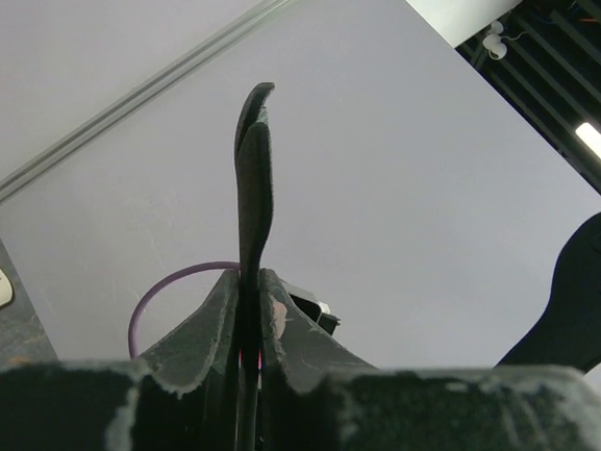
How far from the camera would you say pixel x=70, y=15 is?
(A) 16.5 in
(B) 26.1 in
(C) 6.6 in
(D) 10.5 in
B
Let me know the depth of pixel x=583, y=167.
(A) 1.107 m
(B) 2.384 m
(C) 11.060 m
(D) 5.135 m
B
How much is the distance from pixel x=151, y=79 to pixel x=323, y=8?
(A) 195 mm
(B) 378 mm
B
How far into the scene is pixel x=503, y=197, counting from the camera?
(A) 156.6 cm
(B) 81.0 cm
B
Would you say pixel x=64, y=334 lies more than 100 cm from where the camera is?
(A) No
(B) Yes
A
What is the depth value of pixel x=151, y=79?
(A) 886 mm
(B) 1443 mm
A
